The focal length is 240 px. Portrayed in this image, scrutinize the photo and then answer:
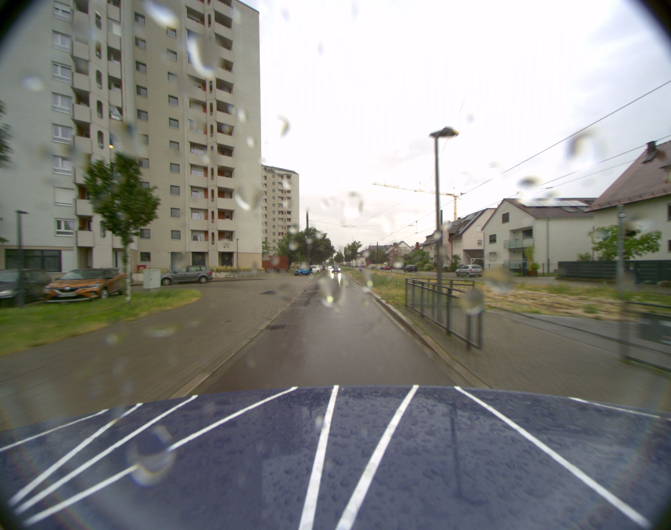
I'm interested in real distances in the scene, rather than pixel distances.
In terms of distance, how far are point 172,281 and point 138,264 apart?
10.5 meters

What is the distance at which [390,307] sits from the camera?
796cm

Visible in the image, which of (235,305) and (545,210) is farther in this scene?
(545,210)

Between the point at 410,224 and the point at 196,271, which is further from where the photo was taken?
the point at 410,224

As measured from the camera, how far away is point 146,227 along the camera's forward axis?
8.71 m

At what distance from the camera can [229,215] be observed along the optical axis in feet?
102

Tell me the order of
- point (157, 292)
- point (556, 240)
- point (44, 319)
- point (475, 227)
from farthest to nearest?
point (475, 227), point (556, 240), point (157, 292), point (44, 319)

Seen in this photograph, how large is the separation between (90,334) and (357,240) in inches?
1408

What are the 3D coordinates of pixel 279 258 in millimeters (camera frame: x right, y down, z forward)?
(-13549, -2159, 55581)

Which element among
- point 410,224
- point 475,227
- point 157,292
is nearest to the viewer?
point 157,292

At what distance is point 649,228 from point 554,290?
15.6 meters

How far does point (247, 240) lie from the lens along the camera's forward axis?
32210mm

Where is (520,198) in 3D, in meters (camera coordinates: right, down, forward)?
(26.81, -10.15, 34.39)

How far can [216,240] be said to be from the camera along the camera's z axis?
94.0ft

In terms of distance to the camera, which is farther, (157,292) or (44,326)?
(157,292)

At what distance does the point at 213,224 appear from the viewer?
28.7 m

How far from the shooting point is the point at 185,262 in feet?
92.9

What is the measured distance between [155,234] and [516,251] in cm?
4698

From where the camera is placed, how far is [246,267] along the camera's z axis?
96.8 ft

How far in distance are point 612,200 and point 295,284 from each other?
2905 cm

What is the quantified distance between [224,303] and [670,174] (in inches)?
1263

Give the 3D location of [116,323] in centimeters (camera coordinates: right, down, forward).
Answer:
(-582, 148, 624)

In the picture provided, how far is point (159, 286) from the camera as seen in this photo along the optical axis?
501 inches
